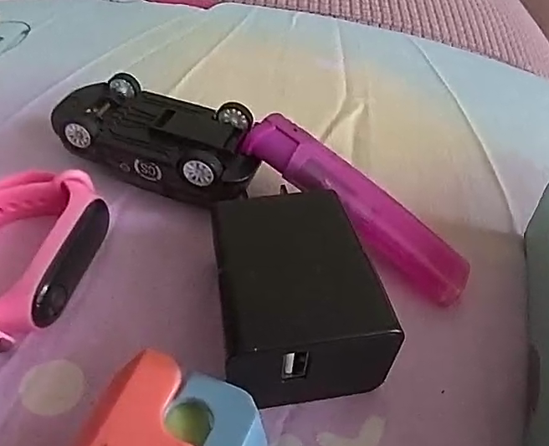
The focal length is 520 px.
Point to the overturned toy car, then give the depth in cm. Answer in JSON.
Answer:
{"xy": [158, 135], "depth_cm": 16.3}

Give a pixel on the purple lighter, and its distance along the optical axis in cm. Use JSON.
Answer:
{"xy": [359, 211], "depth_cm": 15.4}

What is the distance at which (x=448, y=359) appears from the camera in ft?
0.465

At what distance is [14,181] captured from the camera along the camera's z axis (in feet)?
0.503

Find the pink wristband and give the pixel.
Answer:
(16, 261)

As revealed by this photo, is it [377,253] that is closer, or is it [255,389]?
[255,389]

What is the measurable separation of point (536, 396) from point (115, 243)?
135 mm

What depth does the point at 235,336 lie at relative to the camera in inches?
4.39

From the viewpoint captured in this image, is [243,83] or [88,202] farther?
[243,83]

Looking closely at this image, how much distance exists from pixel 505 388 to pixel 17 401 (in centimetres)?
13.9

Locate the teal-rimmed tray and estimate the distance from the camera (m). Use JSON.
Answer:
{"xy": [547, 324], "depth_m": 0.129}

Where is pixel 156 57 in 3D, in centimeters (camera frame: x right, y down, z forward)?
(-5.3, -8.2, 23.7)

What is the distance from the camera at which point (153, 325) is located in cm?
14.0

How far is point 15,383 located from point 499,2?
0.475 meters

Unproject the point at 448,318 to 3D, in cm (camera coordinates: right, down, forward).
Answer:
(5.4, 2.7, 15.1)

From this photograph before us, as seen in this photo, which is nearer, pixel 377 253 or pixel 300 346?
pixel 300 346

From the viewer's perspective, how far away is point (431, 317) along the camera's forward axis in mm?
151

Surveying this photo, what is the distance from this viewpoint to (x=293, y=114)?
8.23 inches

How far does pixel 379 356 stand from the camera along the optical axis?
0.394ft

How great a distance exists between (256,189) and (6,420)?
0.110 metres

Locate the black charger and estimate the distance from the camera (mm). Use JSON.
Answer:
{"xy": [305, 290], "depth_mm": 121}

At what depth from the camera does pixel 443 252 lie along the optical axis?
157mm
